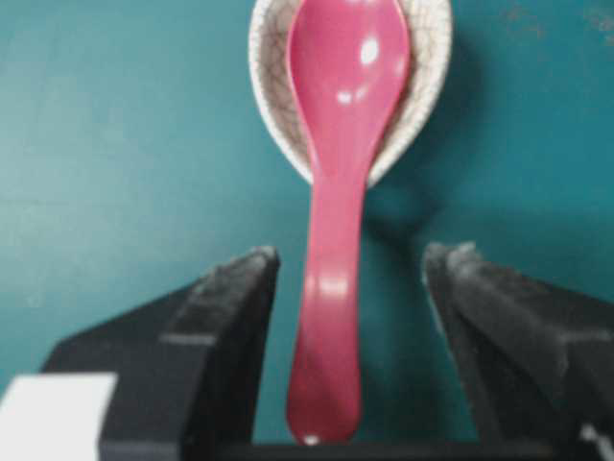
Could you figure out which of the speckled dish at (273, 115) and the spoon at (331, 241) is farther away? That would be the speckled dish.
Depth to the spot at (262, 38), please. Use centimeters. Somewhere near 20.2 cm.
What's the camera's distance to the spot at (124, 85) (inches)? Approximately 9.1 in.
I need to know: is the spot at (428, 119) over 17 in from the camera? no
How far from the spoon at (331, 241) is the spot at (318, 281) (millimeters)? 12 mm
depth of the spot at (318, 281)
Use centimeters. It's about 16.3 cm away.
